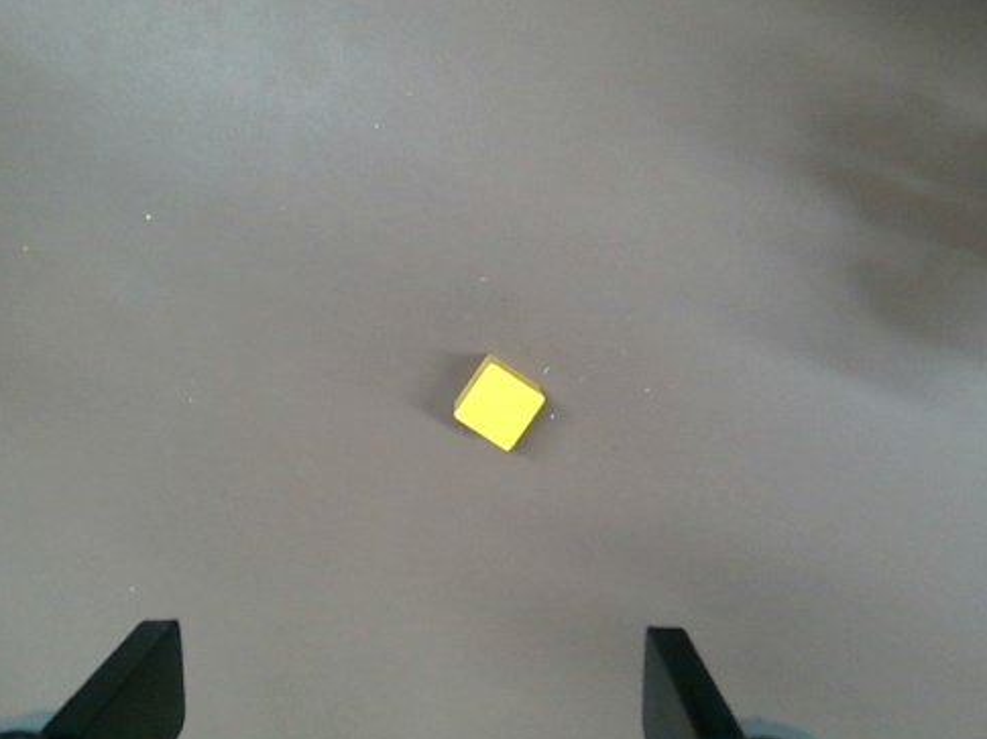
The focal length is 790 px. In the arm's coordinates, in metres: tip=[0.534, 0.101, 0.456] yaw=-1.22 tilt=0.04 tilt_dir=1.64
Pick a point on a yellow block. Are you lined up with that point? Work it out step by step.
Yellow block: at (501, 402)
Going straight down, the gripper lands at: (472, 377)
Gap right in the picture ~ 0.021 m
Gap up in the picture ~ -0.016 m
Picture right, in the arm's axes = (cos(yaw), sin(yaw)) = (cos(-1.22), sin(-1.22)) = (0.344, -0.939)
Picture up, in the arm's axes = (-sin(yaw), cos(yaw)) = (0.939, 0.344)
Move = gap right * picture right + gap up * picture up = 0.021 * (0.344, -0.939) + (-0.016) * (0.939, 0.344) = (-0.008, -0.025) m
Goal = tip + move = (0.534, 0.101) + (-0.008, -0.025) = (0.526, 0.076) m
Distance to move = sqrt((-0.008)**2 + (-0.025)**2) = 0.026 m
Lined up (within 0.02 m)? 0.026 >= 0.02, so no
